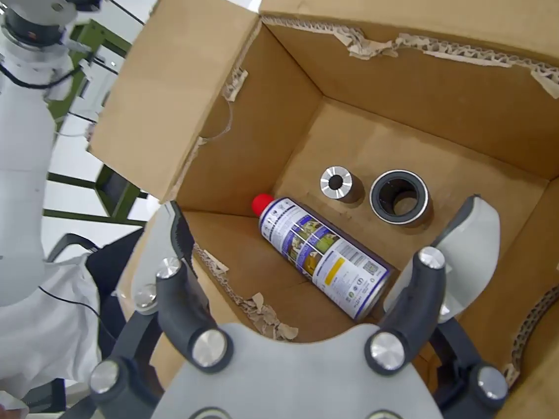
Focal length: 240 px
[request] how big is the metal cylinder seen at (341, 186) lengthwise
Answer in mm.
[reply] 57 millimeters
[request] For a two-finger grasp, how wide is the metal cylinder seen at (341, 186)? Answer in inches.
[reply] 1.4 inches
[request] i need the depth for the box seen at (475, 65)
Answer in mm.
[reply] 133 millimeters
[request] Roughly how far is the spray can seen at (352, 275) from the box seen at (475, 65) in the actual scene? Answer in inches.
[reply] 7.6 inches
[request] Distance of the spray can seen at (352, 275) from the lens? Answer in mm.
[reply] 229 millimeters
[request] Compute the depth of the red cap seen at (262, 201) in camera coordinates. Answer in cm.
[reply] 32.4 centimeters
